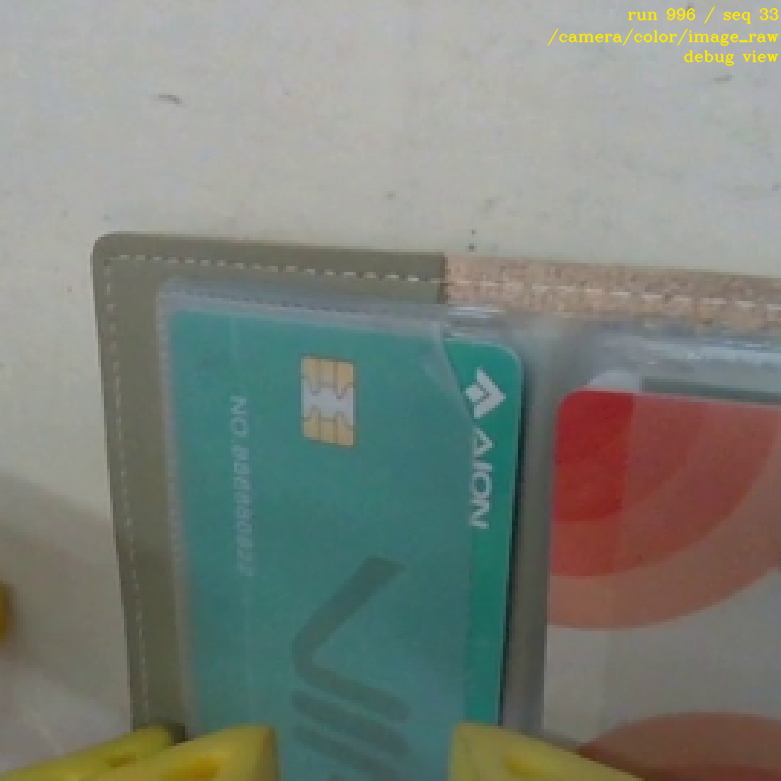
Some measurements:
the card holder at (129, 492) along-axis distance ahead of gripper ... 5.8 centimeters
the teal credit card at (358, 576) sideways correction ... left 0.1 centimeters
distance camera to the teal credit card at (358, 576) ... 11.4 centimeters
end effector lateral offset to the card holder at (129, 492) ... left 4.1 centimeters
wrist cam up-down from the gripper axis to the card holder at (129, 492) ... up 0.4 centimeters
